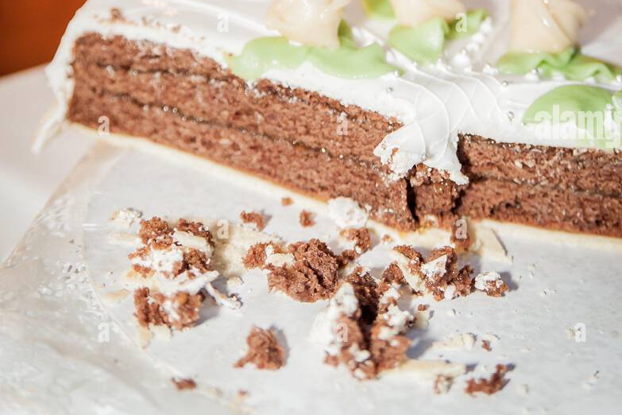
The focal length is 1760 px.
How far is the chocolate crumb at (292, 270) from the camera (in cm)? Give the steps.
Opposite edges: (244, 266), (341, 261)
Actual size ≈ 3.6 cm
Size in the image = √((341 - 244)² + (266 - 261)²) = 97 px
Depth = focal length × actual size / size in the image = 1760 × 3.6 / 97 = 65.3 cm
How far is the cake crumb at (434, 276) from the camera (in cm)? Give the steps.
Opposite edges: (399, 270), (471, 270)
Actual size ≈ 2.7 cm
Size in the image = 471 - 399 = 72 px
Depth = focal length × actual size / size in the image = 1760 × 2.7 / 72 = 66.0 cm
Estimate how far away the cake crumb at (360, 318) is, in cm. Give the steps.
Opposite edges: (361, 270), (361, 379)
Actual size ≈ 3.8 cm
Size in the image = 379 - 270 = 109 px
Depth = focal length × actual size / size in the image = 1760 × 3.8 / 109 = 61.4 cm
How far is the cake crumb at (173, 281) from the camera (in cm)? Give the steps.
Opposite edges: (177, 221), (177, 331)
Actual size ≈ 4.0 cm
Size in the image = 331 - 221 = 110 px
Depth = focal length × actual size / size in the image = 1760 × 4.0 / 110 = 64.0 cm
